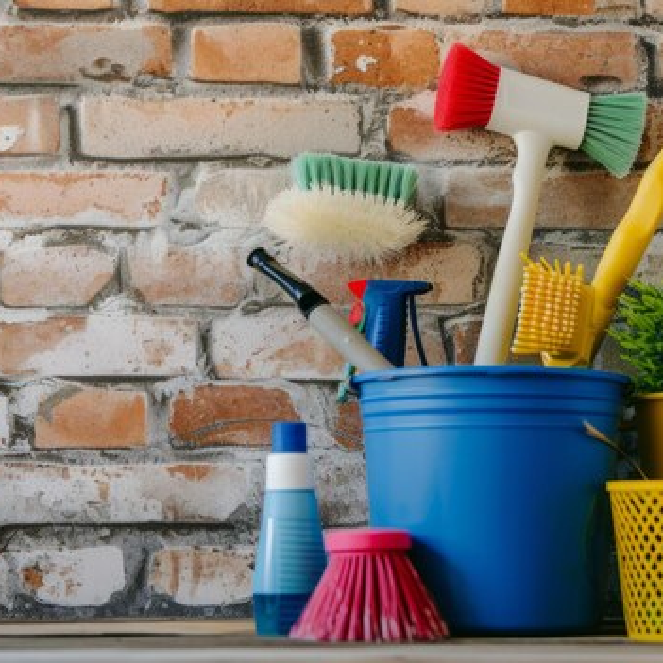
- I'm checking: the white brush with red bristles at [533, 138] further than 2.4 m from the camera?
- no
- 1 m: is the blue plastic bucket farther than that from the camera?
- yes
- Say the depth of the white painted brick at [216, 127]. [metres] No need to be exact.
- The depth is 1.6 m.
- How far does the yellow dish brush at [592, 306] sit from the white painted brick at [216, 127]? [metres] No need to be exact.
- Just about 0.3 m.
